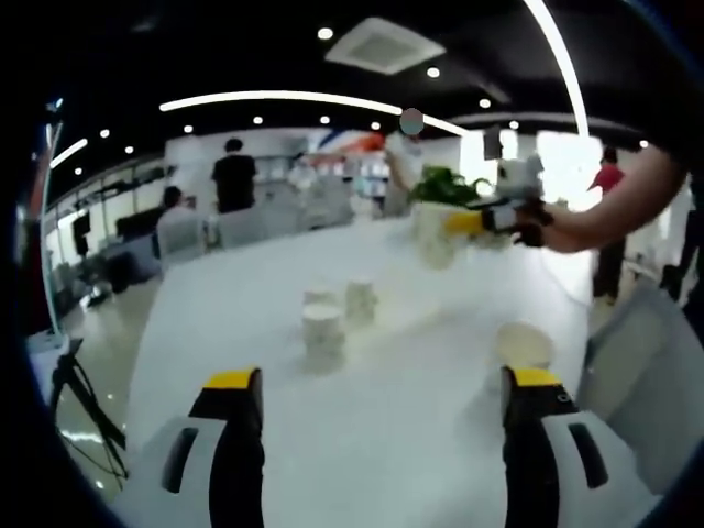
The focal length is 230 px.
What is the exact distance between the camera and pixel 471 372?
11.27 inches

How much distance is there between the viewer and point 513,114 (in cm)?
353.5

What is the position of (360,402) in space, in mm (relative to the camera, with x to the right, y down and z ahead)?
(-19, 159, 252)

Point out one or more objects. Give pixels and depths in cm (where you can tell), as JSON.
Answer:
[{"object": "green plant", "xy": [446, 187], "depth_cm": 78.9}, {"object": "white table", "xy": [385, 440], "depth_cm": 20.0}, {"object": "cup", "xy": [437, 234], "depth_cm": 30.1}, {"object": "tripod", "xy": [86, 403]}]

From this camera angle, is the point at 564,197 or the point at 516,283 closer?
the point at 516,283

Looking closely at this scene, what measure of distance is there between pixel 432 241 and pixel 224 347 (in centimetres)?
38.4

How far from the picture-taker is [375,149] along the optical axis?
5588 mm

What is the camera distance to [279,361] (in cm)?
31.6

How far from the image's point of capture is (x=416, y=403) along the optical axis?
0.812 ft

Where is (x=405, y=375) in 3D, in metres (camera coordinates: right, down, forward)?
(0.039, 0.142, 0.293)

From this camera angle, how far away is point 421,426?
0.21 metres

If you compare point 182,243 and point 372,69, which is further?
point 372,69

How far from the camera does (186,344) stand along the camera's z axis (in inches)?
12.65

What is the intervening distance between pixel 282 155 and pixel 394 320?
519.2 cm

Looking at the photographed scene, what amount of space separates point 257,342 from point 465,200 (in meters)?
0.80

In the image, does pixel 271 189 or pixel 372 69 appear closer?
pixel 372 69

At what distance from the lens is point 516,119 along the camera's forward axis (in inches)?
146.27

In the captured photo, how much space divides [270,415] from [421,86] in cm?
477.4
